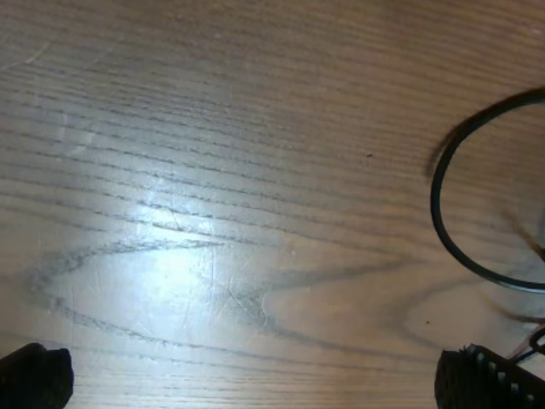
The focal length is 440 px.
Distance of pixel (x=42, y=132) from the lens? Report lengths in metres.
The depth is 0.182 meters.
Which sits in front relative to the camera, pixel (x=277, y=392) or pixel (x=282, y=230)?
Pixel (x=282, y=230) is closer to the camera.
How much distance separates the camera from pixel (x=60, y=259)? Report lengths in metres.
Close to 0.211 meters.
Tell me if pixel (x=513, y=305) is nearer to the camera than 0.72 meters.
yes
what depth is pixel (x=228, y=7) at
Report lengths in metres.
It's 0.174 meters away.
